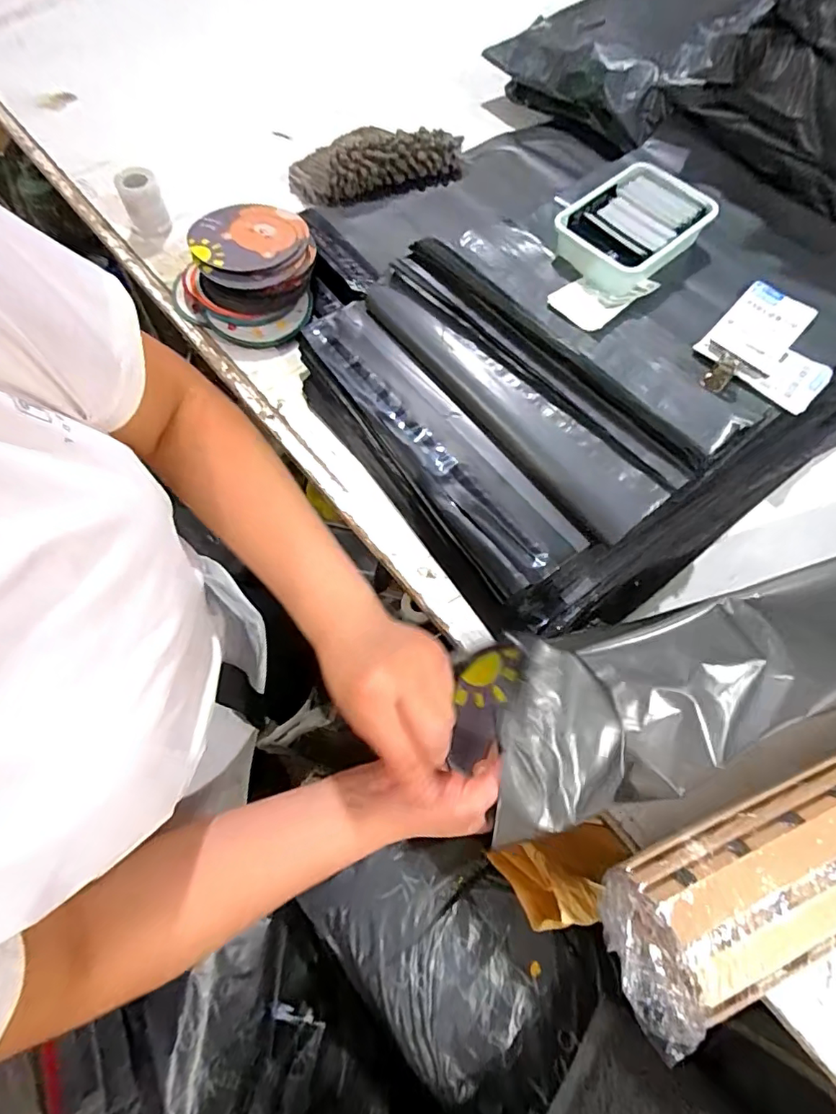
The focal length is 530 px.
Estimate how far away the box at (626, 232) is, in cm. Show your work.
Endpoints: (581, 279), (694, 188)
Physical size ≈ 17.7 cm
Size in the image = √((694 - 581)² + (279 - 188)²) = 145 px
Distance from the camera = focal length · physical size / size in the image = 530 · 17.7 / 145 = 64.7 cm
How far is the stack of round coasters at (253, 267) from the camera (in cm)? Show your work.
Endpoints: (246, 203), (246, 348)
Physical size ≈ 18.2 cm
Size in the image = 348 - 203 = 145 px
Distance from the camera = focal length · physical size / size in the image = 530 · 18.2 / 145 = 66.5 cm
